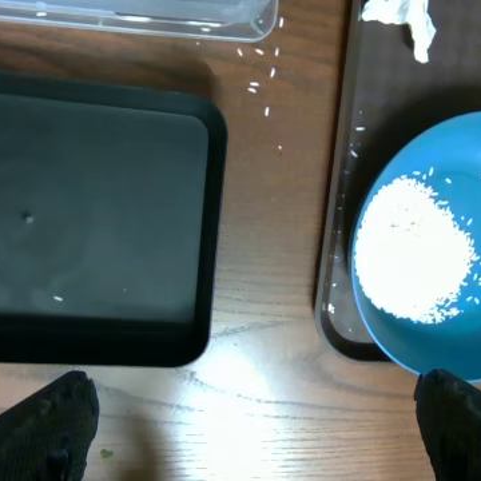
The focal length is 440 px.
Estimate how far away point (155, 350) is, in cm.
32.2
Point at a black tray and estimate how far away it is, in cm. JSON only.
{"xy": [23, 189], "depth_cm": 29.9}
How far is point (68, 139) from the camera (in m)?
0.30
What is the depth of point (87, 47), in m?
0.29
